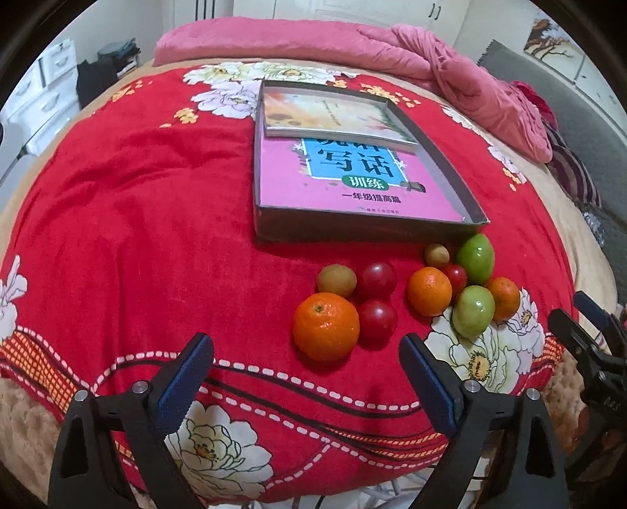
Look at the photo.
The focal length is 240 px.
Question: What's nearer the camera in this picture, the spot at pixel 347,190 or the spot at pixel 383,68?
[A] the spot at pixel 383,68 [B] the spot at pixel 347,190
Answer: B

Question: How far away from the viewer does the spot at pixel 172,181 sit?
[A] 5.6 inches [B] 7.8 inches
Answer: B

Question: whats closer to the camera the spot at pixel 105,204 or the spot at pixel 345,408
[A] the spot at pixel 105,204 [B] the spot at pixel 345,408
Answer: B

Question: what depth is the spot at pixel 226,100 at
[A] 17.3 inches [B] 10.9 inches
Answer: B

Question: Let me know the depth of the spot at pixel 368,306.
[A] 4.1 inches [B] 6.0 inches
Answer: B

